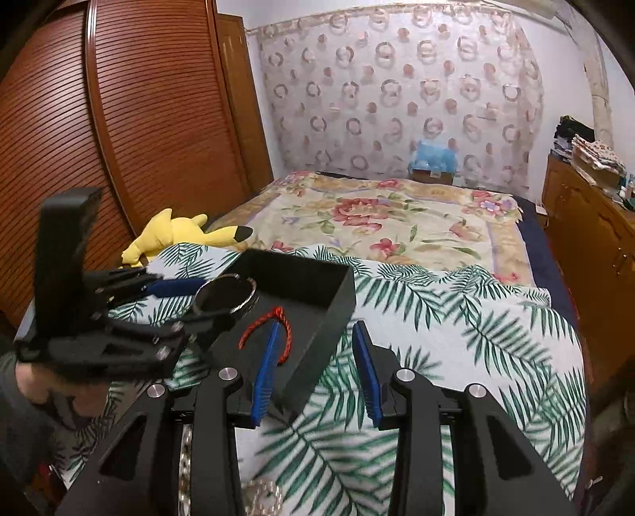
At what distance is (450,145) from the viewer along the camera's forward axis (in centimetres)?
148.3

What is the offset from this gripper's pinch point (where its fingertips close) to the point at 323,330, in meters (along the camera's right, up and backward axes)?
(0.004, -0.010, -0.050)

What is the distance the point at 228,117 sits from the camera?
107.7 centimetres

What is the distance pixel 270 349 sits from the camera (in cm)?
9.6

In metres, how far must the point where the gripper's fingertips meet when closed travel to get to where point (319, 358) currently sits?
0.065

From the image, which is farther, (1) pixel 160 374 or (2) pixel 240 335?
(2) pixel 240 335

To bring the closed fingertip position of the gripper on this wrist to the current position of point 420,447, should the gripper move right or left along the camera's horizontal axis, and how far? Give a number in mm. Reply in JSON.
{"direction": "right", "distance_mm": 26}

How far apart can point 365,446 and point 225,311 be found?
0.147 m

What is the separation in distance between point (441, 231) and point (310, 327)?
0.796 meters

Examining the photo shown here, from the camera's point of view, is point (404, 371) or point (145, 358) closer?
point (404, 371)

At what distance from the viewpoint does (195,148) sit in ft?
3.172

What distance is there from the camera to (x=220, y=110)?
1020mm

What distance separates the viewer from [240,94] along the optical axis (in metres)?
1.620

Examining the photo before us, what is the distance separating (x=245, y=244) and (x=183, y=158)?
1.786 ft

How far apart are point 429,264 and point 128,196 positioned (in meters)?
1.121

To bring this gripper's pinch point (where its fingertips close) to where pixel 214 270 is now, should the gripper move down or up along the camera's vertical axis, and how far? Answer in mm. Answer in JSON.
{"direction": "up", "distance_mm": 32}

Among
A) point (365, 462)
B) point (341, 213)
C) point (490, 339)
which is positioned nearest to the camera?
point (365, 462)

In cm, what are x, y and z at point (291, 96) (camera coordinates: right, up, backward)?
(-20.9, 148.5, -173.5)

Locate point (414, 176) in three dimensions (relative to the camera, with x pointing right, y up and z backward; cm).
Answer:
(71.1, 66.0, -158.1)

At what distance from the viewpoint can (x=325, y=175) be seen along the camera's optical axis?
1394mm

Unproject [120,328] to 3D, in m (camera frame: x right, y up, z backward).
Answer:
(-0.125, -0.039, -0.116)

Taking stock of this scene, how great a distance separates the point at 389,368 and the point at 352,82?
6.730 feet

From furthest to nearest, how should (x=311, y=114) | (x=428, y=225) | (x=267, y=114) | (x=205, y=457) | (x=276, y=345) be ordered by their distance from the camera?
1. (x=267, y=114)
2. (x=311, y=114)
3. (x=428, y=225)
4. (x=276, y=345)
5. (x=205, y=457)

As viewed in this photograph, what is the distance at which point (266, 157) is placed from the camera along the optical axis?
7.143 ft

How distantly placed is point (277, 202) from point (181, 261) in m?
0.833

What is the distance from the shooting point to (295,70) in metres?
1.561

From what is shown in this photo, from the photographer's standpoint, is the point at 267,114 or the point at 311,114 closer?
the point at 311,114
